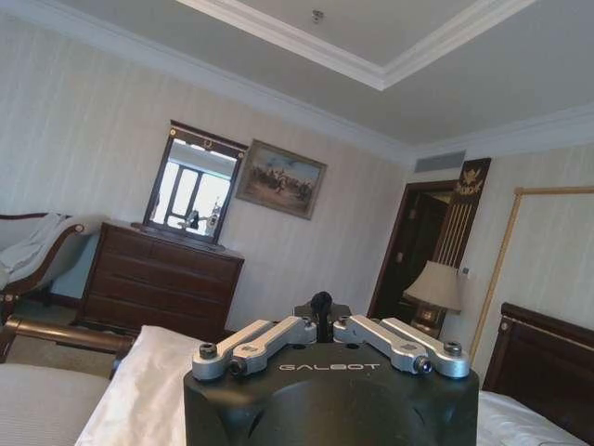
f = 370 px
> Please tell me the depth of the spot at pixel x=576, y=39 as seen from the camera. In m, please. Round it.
In this image, the depth of the spot at pixel x=576, y=39 is roughly 1.68 meters.
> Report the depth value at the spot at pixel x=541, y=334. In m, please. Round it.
The spot at pixel x=541, y=334 is at a depth of 2.03 meters.
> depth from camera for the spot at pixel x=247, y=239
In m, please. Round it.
The z-distance from the camera to the spot at pixel x=247, y=239 is 3.52 meters.
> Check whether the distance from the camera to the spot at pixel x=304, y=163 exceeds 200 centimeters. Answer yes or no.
yes
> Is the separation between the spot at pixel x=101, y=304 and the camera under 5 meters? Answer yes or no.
yes
